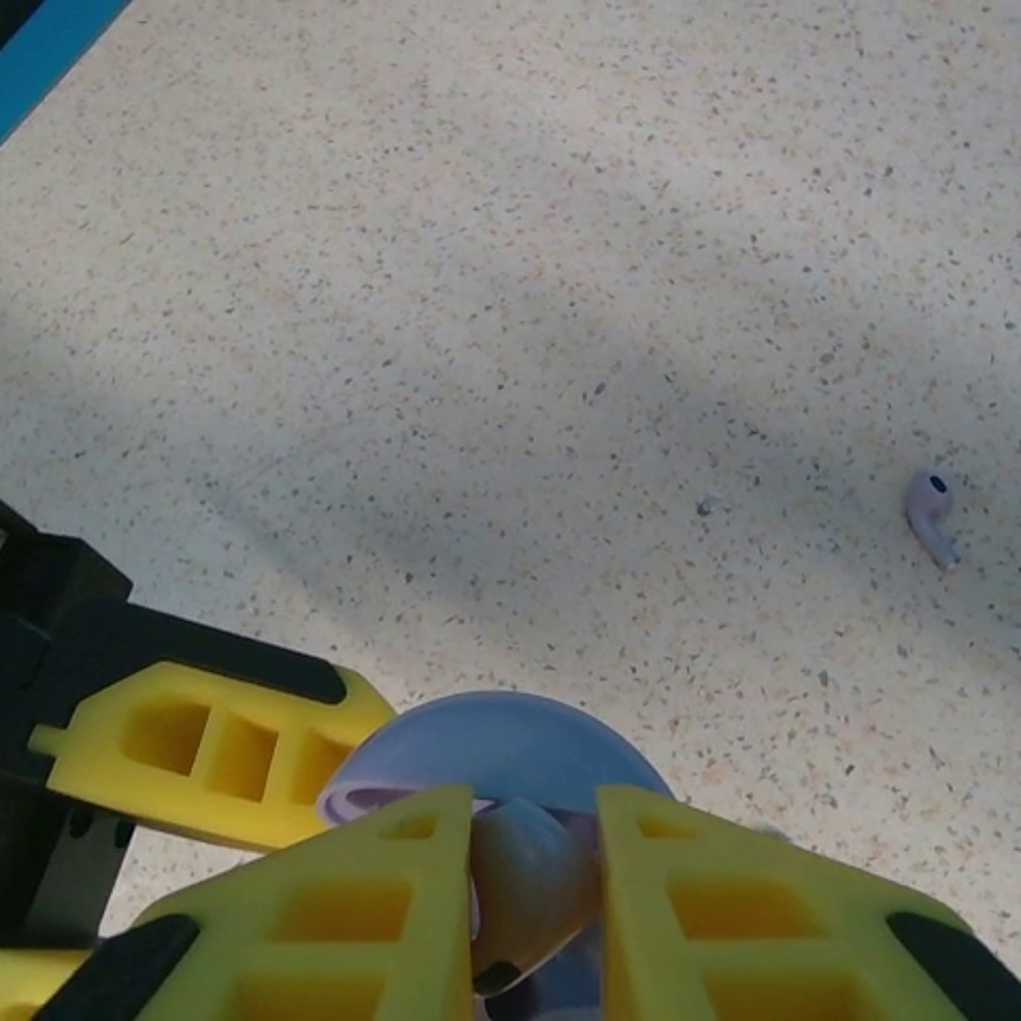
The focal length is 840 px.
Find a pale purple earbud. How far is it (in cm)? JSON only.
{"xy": [543, 894], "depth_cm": 8.6}
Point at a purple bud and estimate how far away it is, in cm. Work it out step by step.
Pixel: (932, 513)
Opposite edges: (925, 470), (932, 559)
Apparent size = √((932 - 925)² + (559 - 470)²) = 89 px
Actual size ≈ 3.0 cm
Depth = focal length · actual size / apparent size = 840 · 3.0 / 89 = 28.3 cm
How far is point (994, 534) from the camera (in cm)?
27.5
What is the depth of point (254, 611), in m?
0.340
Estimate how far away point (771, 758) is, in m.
0.272
